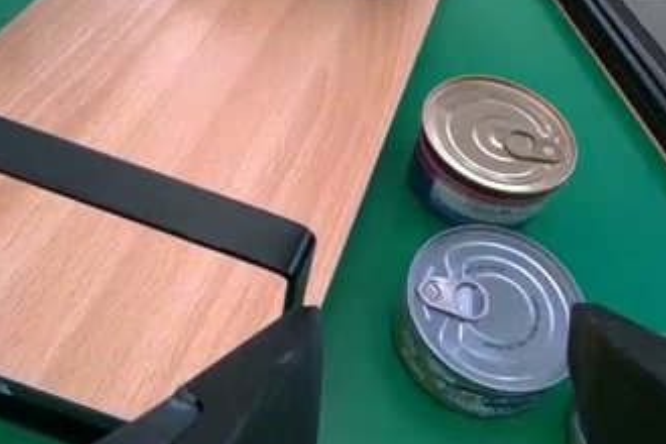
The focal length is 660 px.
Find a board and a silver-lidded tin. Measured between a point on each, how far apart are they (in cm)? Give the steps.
Board: pixel (194, 57), depth ≈ 33.6 cm
Silver-lidded tin: pixel (491, 289), depth ≈ 30.9 cm
Difference in the image plane ≈ 18.6 cm
Depth difference = 33.6 - 30.9 = 2.7 cm
Distance = √(difference in the image plane² + depth difference²) = √(18.6² + 2.7²) = 18.8 cm
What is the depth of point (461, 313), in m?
0.297
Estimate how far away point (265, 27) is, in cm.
36.3
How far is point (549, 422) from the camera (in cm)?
30.3
